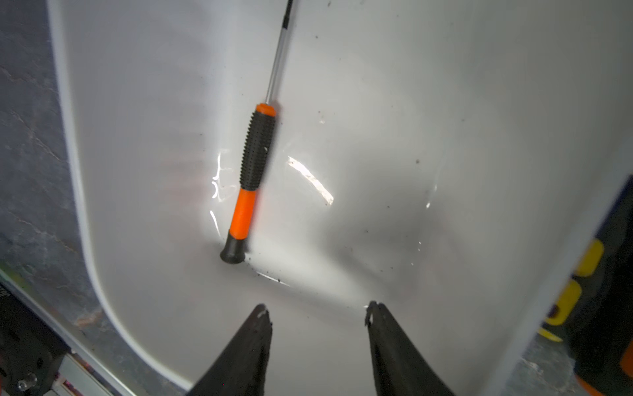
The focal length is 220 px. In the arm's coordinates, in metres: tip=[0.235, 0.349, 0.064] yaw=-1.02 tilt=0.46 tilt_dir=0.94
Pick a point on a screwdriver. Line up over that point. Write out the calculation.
Screwdriver: at (262, 118)
Spot straight below the gripper: (332, 275)
Offset right in the image: about -0.036 m
Offset up in the image: about 0.087 m
Image right, in the arm's axes = (cos(yaw), sin(yaw)) = (cos(-1.02), sin(-1.02)) = (0.523, -0.852)
Image up, in the arm's axes = (-sin(yaw), cos(yaw)) = (0.852, 0.523)
Move = offset right * image right + offset up * image up = -0.036 * (0.523, -0.852) + 0.087 * (0.852, 0.523) = (0.055, 0.076) m
Goal = tip + move = (0.235, 0.349) + (0.055, 0.076) = (0.290, 0.425) m
Length of the move = sqrt(0.055^2 + 0.076^2) = 0.094 m
Lined up already (within 0.02 m)? 0.094 >= 0.02, so no
